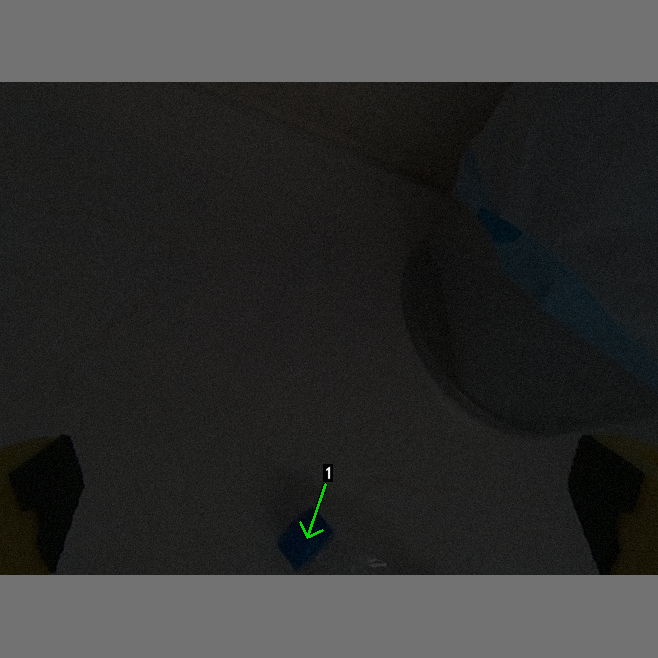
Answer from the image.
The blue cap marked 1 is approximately 3.0 cm in width.
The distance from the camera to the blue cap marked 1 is 28.0 cm.
